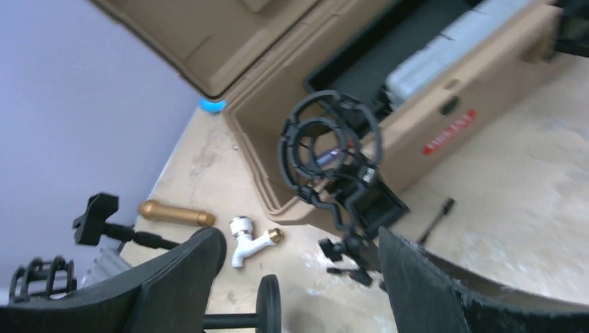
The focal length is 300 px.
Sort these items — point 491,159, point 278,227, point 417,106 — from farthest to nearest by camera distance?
point 278,227 > point 491,159 > point 417,106

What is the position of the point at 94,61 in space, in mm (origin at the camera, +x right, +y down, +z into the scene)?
(-475, -252, 687)

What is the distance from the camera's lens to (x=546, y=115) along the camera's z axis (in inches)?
14.33

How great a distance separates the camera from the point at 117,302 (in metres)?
0.067

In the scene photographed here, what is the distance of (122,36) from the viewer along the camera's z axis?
0.718 metres

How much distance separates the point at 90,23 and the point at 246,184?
0.513 m

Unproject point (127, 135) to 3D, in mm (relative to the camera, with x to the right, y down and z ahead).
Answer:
(-451, -92, 782)

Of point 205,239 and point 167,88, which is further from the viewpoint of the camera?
point 167,88

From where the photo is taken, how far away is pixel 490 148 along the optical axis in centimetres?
38.5

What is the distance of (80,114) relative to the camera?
0.692 m

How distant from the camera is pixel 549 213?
1.081 ft

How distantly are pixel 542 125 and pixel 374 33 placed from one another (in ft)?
0.821

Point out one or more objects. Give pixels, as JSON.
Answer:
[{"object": "shock mount", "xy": [329, 148]}]

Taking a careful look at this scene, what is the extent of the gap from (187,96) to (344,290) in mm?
718

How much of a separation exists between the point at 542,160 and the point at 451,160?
9.7cm

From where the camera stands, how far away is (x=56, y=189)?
69.4cm

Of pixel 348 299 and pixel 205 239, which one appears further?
pixel 348 299

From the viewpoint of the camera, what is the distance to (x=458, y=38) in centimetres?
29.3
